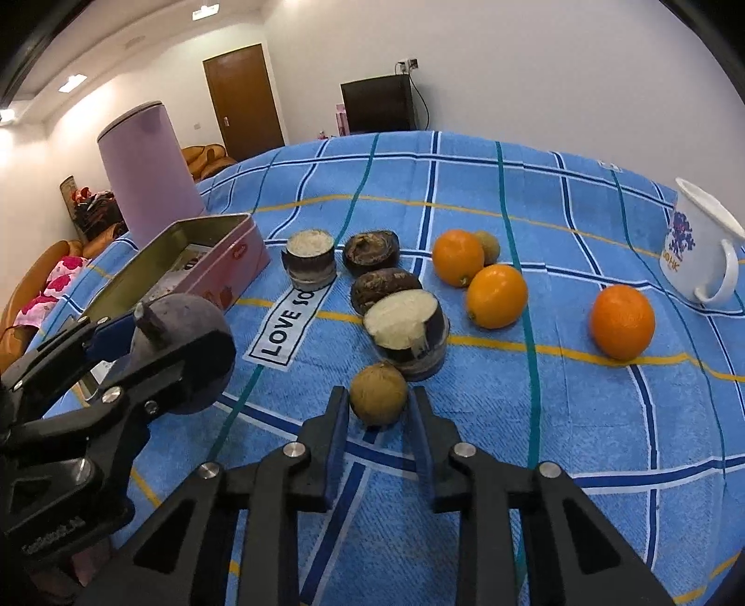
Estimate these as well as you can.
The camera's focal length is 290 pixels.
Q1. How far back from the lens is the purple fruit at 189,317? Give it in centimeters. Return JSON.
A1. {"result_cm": 9.2}

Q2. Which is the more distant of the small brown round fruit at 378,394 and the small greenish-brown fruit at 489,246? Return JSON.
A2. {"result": "small greenish-brown fruit"}

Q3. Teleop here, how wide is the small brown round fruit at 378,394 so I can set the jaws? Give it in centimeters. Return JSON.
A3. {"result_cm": 2.6}

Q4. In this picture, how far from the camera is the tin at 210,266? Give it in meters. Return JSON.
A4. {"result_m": 0.182}

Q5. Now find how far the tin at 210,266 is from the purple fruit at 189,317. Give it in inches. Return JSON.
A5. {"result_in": 4.4}

